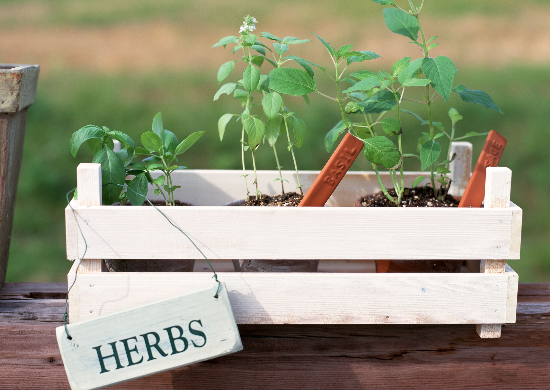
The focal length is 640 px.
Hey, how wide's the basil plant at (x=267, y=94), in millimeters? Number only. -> 97
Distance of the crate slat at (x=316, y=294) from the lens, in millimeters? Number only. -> 586
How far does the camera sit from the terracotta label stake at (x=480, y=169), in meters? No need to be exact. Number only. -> 0.64
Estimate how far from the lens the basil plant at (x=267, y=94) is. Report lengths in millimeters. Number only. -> 619
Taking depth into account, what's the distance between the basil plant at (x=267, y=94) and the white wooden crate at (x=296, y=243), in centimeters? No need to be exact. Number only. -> 15
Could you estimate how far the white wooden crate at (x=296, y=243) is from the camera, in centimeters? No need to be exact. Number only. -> 58
